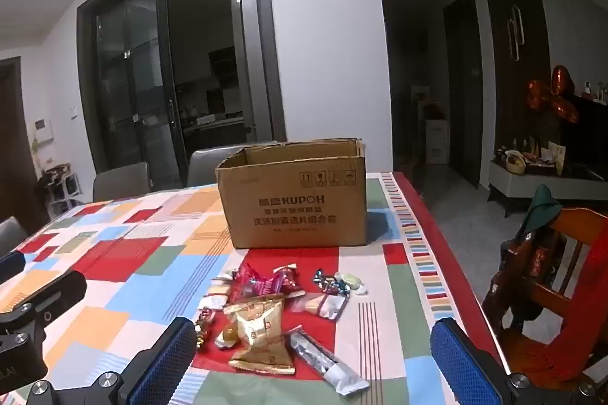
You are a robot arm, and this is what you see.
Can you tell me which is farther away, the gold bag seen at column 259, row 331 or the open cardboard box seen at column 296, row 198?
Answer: the open cardboard box
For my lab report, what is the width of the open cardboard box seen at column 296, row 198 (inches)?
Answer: ~9.1 inches
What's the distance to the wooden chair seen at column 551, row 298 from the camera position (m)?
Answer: ~0.413 meters
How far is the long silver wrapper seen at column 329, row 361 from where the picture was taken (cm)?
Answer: ~25.3 centimeters
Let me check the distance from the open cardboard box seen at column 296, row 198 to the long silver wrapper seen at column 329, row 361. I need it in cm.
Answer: ~25.4 centimeters
